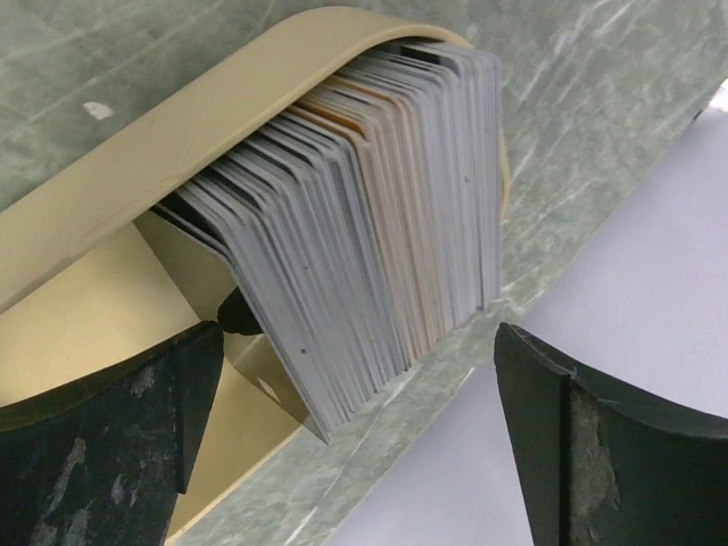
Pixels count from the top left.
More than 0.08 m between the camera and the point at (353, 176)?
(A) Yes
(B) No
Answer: (A)
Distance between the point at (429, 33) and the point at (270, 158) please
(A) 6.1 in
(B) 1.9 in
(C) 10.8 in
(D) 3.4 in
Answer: (B)
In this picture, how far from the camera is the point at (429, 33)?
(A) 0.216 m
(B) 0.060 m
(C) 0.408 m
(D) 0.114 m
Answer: (D)
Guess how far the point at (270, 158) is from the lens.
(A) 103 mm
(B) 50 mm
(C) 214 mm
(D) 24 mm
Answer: (A)
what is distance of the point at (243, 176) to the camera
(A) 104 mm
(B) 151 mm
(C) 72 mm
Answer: (A)
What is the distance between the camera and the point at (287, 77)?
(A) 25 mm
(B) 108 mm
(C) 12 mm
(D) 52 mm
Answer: (B)
